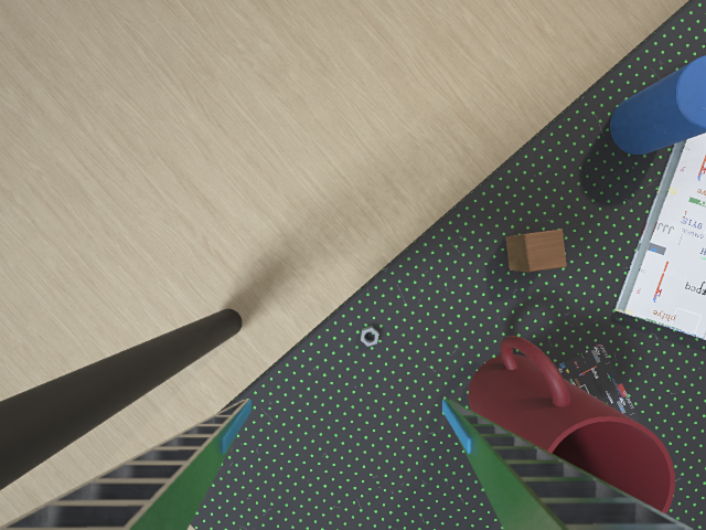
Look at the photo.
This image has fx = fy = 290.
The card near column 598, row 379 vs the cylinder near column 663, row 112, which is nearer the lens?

The cylinder is the nearer one.

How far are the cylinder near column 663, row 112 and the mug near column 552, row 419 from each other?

Best guess: 25.4 centimetres.

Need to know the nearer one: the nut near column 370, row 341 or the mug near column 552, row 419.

The nearer one is the mug.

